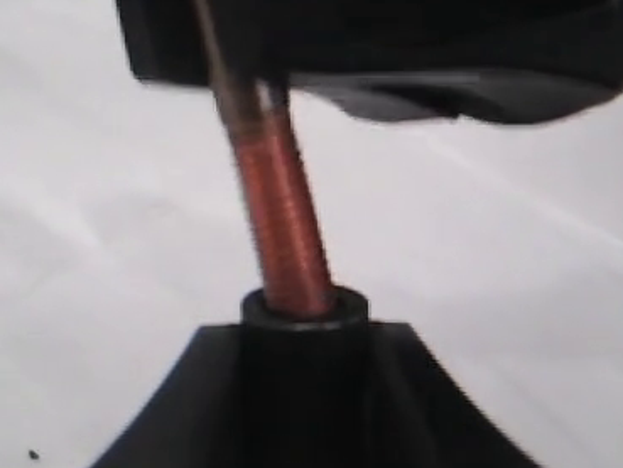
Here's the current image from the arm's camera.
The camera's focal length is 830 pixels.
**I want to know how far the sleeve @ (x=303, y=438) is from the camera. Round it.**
Approximately 4 in.

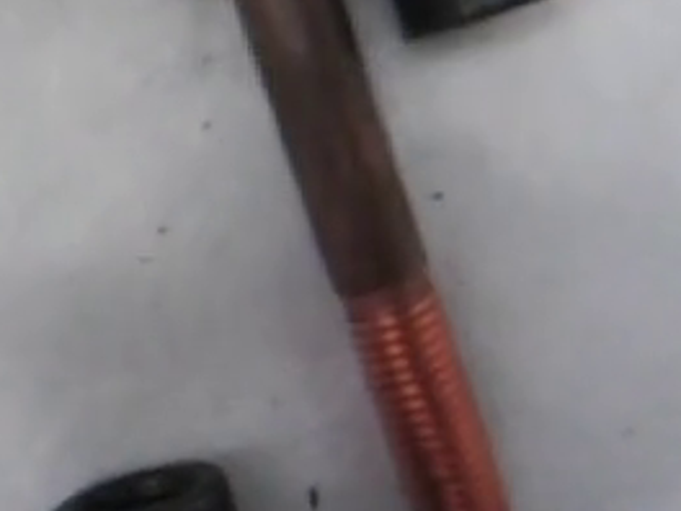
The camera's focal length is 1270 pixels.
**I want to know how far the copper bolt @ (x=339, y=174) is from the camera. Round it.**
Approximately 5 in.

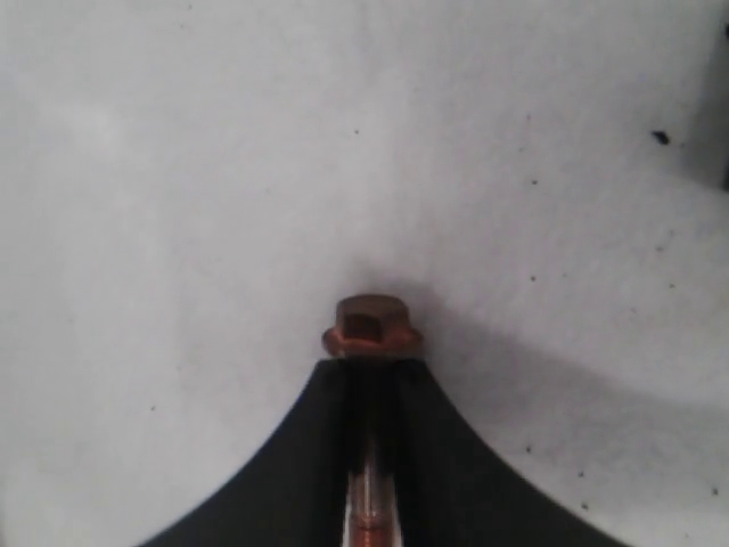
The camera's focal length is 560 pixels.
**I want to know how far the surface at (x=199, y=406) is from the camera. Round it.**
Approximately 5 in.

